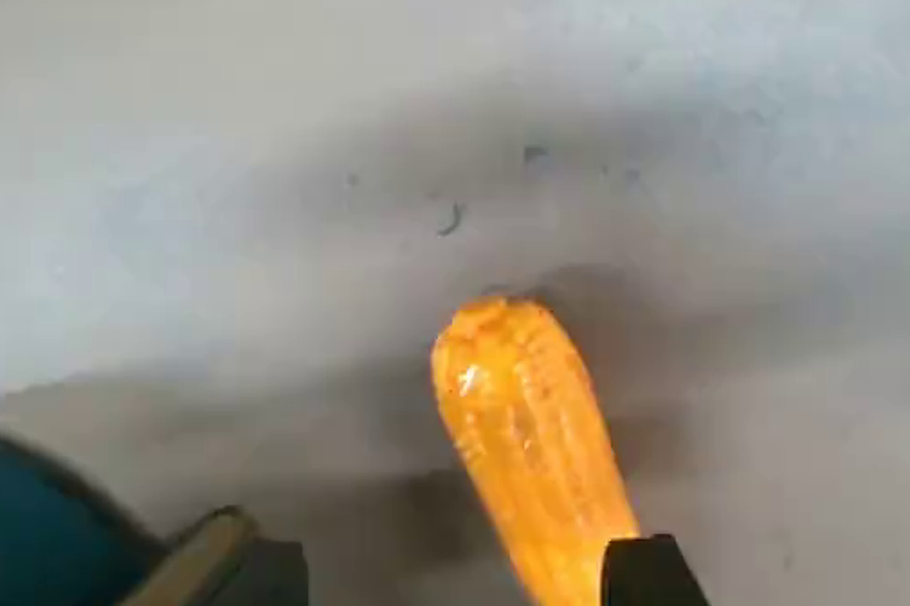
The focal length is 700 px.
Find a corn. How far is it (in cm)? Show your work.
Position in the image: (521, 415)
Edge pixels: (485, 502), (609, 441)
Apparent span = √((609 − 485)² + (502 − 441)²) = 138 px
Real span ≈ 4.3 cm
Distance from the camera = focal length × real span ÷ apparent span = 700 × 4.3 ÷ 138 = 21.8 cm
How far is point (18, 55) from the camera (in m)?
0.236
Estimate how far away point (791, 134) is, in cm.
20.3
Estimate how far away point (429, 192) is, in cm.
22.7
